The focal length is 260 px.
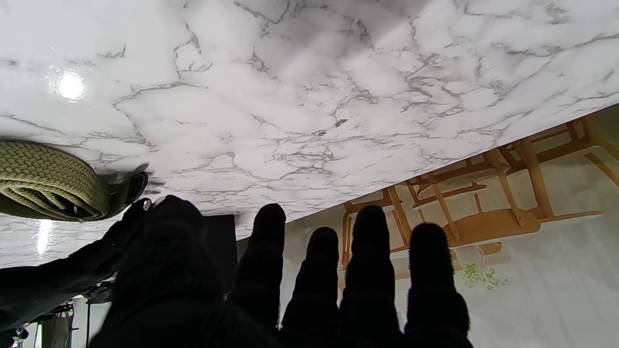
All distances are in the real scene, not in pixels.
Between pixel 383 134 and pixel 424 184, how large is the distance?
39.0 cm

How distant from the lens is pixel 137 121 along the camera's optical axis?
0.209 metres

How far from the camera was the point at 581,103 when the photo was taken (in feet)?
1.010

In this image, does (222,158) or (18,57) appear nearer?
(18,57)

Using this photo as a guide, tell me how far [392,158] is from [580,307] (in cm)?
43.0

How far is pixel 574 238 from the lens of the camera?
1.554 feet

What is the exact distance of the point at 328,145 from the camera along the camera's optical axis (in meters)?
0.308

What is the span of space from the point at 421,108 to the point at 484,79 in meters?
0.055

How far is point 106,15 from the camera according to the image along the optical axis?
12.8cm

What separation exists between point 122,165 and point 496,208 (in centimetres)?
65.8

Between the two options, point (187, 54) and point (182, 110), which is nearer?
point (187, 54)

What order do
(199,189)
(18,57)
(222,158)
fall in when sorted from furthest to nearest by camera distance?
1. (199,189)
2. (222,158)
3. (18,57)

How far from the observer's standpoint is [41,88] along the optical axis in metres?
0.163

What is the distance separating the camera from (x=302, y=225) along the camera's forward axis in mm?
805

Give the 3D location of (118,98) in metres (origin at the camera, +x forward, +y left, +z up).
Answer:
(0.183, 0.129, 0.060)

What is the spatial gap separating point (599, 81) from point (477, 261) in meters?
0.384

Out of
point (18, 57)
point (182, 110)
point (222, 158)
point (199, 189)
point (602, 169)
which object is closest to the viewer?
point (18, 57)

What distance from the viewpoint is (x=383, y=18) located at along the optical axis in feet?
0.517

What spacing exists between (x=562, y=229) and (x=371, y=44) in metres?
0.568

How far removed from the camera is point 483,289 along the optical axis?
520mm

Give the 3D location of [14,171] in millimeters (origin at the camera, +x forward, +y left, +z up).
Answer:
(198, 221, 11)

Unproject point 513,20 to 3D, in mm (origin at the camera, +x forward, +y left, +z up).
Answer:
(174, -140, 110)

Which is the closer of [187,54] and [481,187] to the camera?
[187,54]
